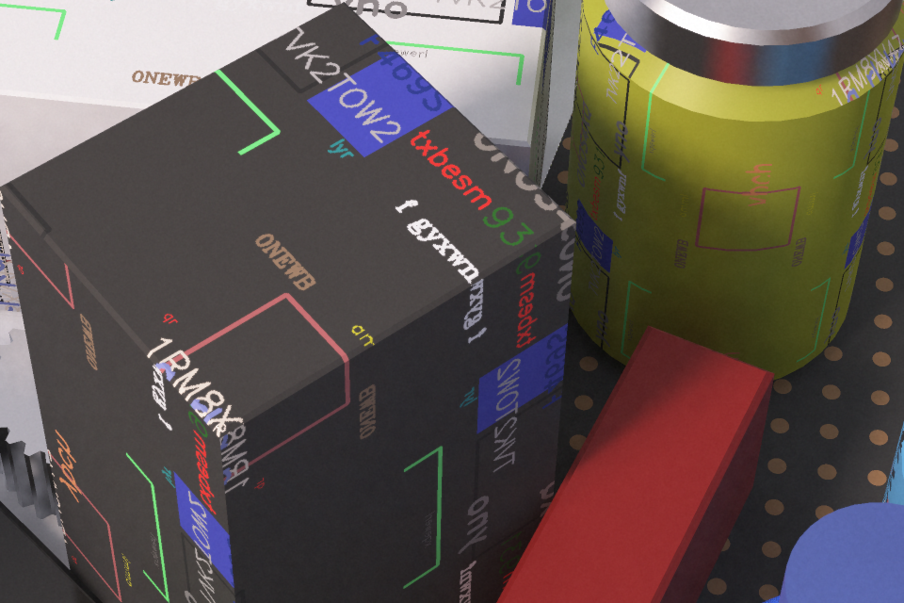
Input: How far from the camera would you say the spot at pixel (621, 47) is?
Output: 49.5 centimetres
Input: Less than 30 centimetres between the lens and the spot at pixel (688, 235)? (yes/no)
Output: No
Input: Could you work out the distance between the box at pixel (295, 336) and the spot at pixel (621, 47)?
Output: 11.4 centimetres
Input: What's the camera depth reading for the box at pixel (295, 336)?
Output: 41.4 centimetres
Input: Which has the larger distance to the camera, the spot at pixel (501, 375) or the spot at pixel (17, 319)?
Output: The spot at pixel (17, 319)
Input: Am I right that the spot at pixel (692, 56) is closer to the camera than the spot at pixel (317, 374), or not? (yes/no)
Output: No
